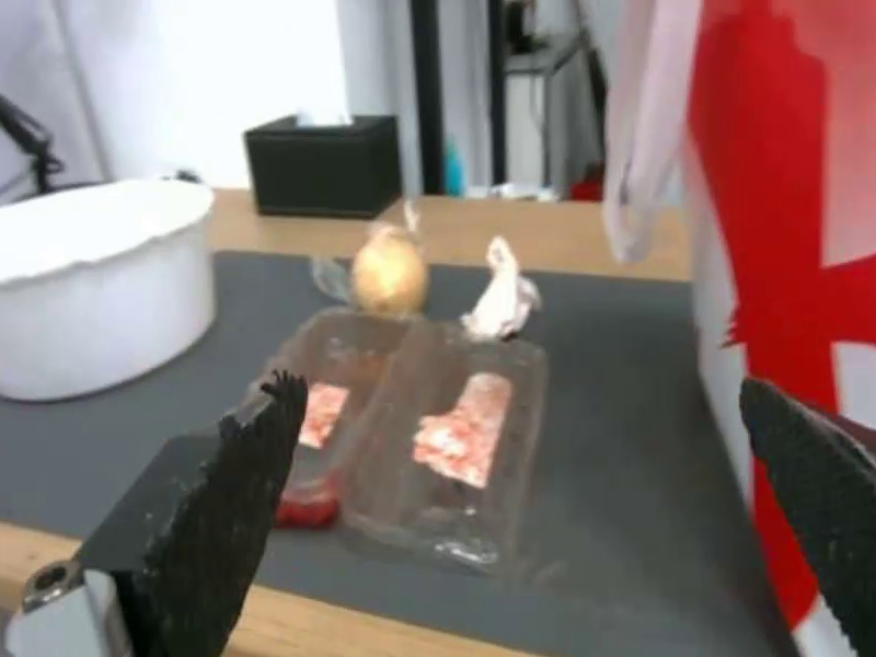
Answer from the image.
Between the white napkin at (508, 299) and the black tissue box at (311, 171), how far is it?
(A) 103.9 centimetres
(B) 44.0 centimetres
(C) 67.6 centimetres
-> (B) 44.0 centimetres
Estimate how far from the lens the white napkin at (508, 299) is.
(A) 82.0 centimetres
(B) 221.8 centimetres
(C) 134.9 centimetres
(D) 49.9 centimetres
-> (D) 49.9 centimetres
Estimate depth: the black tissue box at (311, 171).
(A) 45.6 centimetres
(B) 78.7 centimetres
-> (B) 78.7 centimetres
